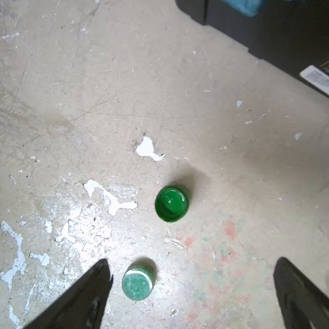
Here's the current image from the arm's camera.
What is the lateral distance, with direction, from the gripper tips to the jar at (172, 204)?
Left 1.9 cm
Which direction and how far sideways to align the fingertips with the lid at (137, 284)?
Left 5.8 cm
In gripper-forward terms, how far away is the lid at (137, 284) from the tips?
About 5.6 cm
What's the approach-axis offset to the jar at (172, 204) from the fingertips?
About 7.8 cm
